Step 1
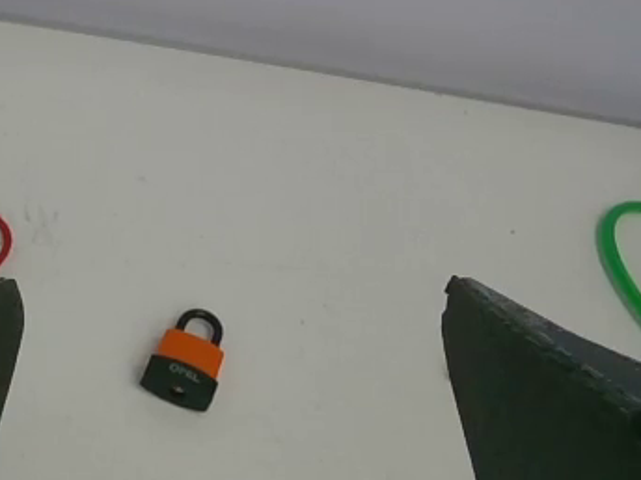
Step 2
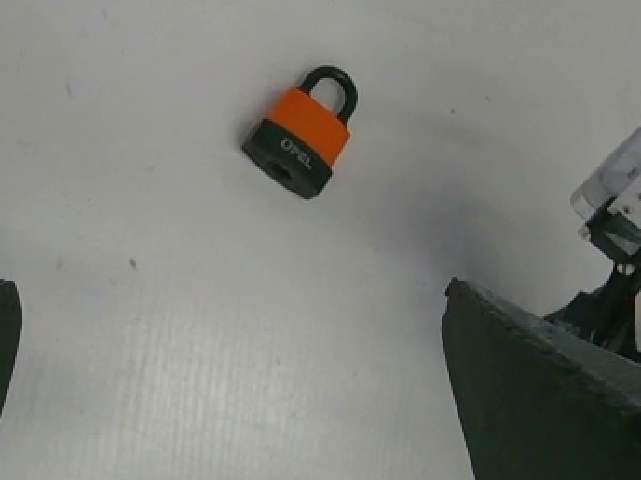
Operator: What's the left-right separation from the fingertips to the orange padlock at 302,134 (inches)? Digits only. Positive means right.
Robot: 1.4
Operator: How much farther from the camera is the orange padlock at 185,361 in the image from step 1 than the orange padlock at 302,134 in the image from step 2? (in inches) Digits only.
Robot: 3.4
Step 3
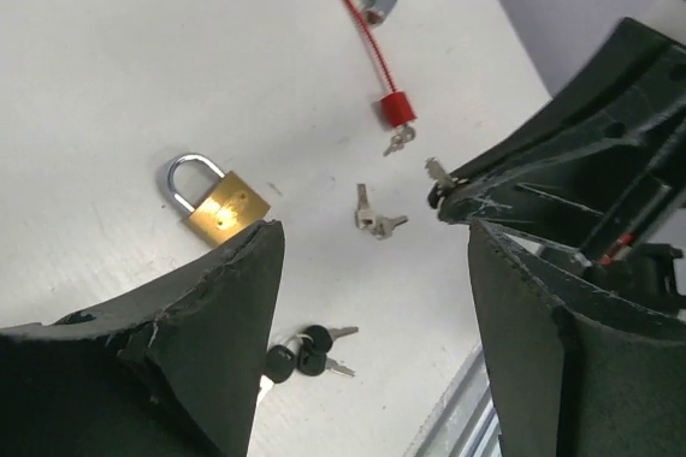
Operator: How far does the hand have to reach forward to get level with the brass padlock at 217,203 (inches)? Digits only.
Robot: 4.0
